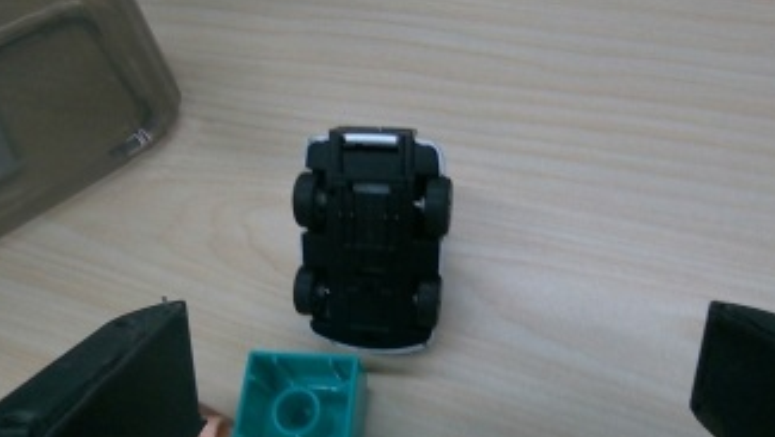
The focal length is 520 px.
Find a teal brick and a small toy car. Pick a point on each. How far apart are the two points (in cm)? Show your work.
Teal brick: at (299, 416), depth ≈ 14.6 cm
Small toy car: at (370, 237), depth ≈ 14.6 cm
Difference in the image plane ≈ 5.4 cm
Depth difference = 14.6 - 14.6 = 0.0 cm
Total distance = √(difference in the image plane² + depth difference²) = √(5.4² + 0.0²) = 5.4 cm
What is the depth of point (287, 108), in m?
0.22
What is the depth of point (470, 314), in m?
0.17
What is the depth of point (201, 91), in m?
0.23
